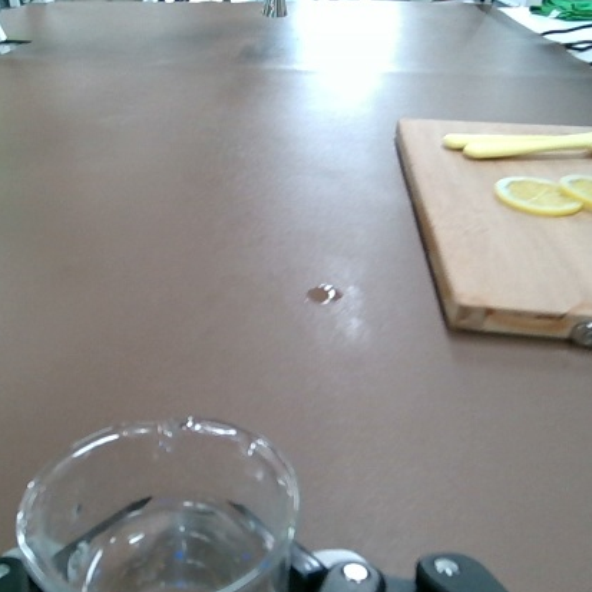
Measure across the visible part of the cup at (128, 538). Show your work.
Actual span ≈ 6.1 cm
Opposite edges: (17, 538), (293, 538)
Span in the image = 293 − 17 = 276 px
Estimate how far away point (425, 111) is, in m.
0.63
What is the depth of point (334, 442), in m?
0.23
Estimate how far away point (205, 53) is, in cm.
88.6
